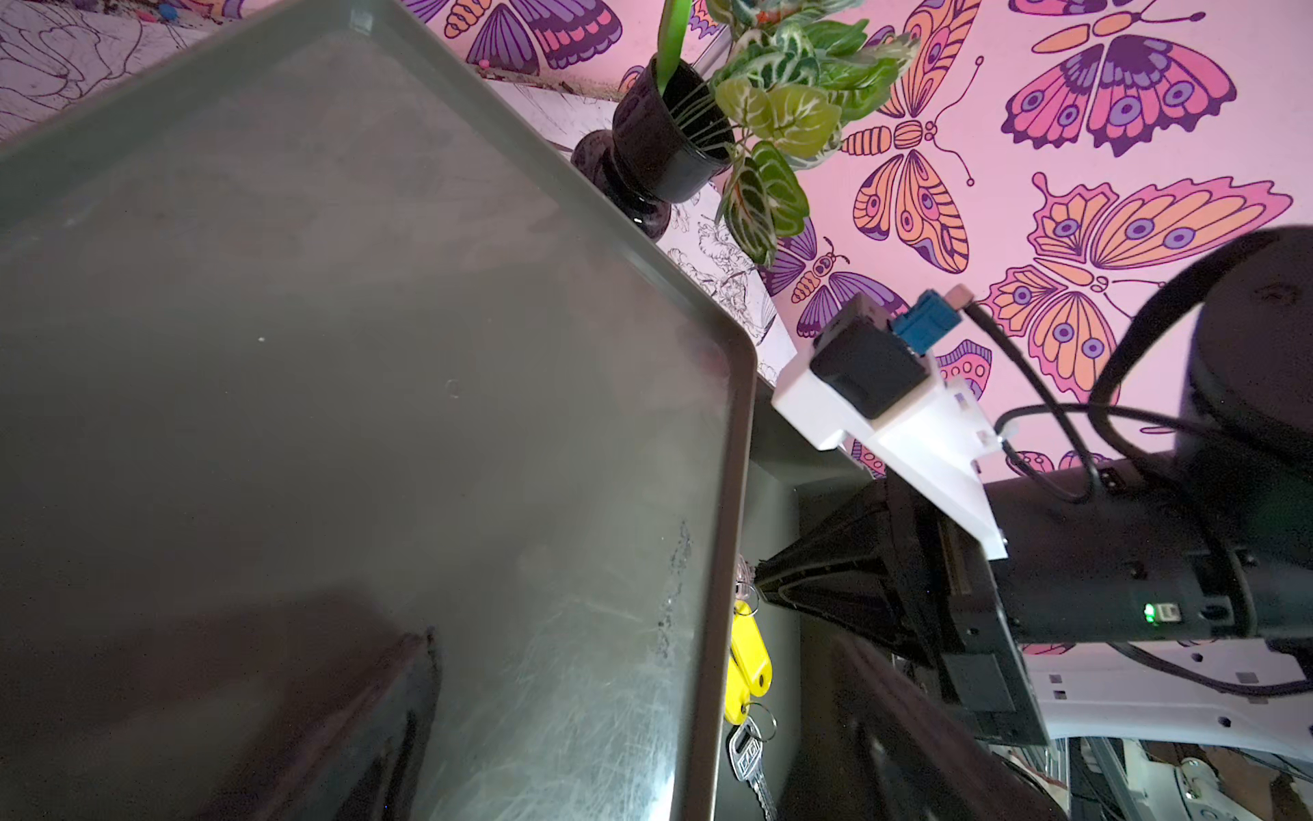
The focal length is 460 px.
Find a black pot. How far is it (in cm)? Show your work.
Position in the image: (640, 161)
Opposite edges: (619, 103), (704, 185)
Size in the image = √((704 - 619)² + (185 - 103)²) = 118 px
True size ≈ 8.6 cm
Depth = focal length · true size / size in the image = 460 · 8.6 / 118 = 33.5 cm
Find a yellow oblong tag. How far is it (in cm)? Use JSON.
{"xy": [749, 654], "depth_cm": 23.4}
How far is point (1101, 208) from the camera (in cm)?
51.1
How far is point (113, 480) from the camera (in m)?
0.082
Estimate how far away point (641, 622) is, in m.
0.141
